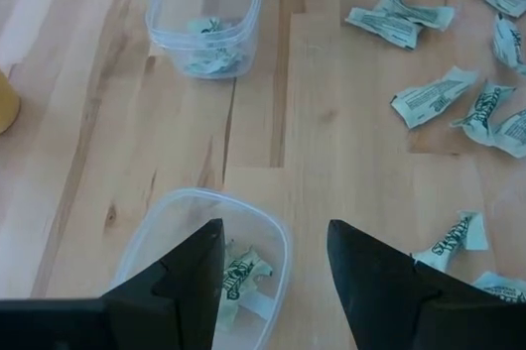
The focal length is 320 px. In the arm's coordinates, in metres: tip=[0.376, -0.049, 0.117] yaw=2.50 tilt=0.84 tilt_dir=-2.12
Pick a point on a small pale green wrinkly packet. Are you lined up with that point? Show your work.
Small pale green wrinkly packet: at (420, 103)
Spot straight below the gripper: (282, 285)
Gap right in the picture ~ 0.106 m
Gap up in the picture ~ 0.122 m
Picture right, in the arm's axes = (cos(yaw), sin(yaw)) = (cos(2.50), sin(2.50)) = (-0.801, 0.598)
Picture up, in the arm's axes = (-sin(yaw), cos(yaw)) = (-0.598, -0.801)
Move = gap right * picture right + gap up * picture up = 0.106 * (-0.801, 0.598) + 0.122 * (-0.598, -0.801) = (-0.158, -0.034) m
New position = tip + move = (0.376, -0.049) + (-0.158, -0.034) = (0.218, -0.083) m
Distance to move = sqrt((-0.158)**2 + (-0.034)**2) = 0.162 m
Lined up (within 0.02 m)? 0.162 >= 0.02, so no
